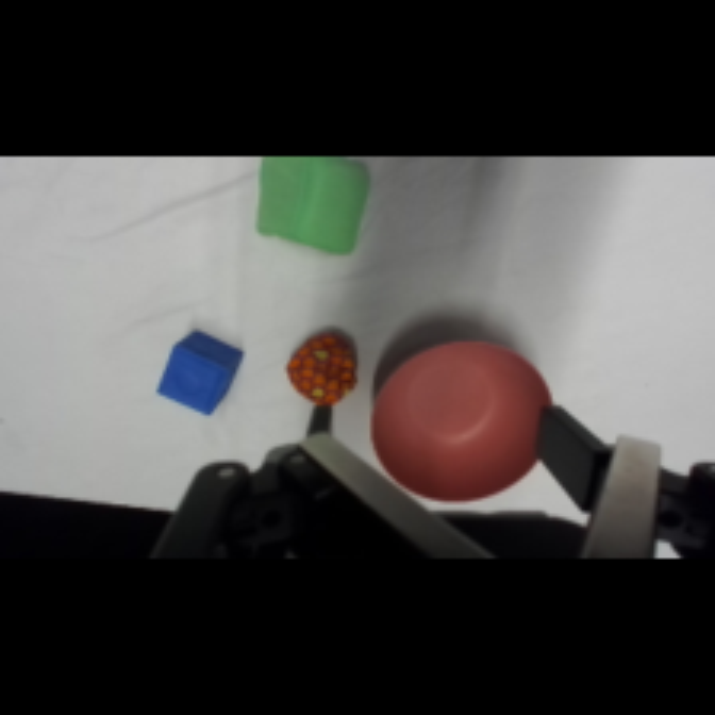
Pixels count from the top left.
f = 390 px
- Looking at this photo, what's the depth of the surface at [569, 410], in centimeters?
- The camera sees the surface at [569, 410] at a depth of 43.7 centimetres.
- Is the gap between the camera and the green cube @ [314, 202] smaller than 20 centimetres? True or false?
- false
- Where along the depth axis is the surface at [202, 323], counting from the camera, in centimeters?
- The z-distance from the camera to the surface at [202, 323] is 40.8 centimetres.
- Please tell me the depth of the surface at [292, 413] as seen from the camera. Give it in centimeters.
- Relative to the camera, the surface at [292, 413] sits at a depth of 44.2 centimetres.
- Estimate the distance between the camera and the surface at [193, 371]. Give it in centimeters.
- The distance between the camera and the surface at [193, 371] comes out to 37.2 centimetres.
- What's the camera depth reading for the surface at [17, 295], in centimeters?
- The photo places the surface at [17, 295] at a depth of 40.0 centimetres.
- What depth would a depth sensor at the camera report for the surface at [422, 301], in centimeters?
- From where the picture was taken, the surface at [422, 301] is about 39.9 centimetres away.
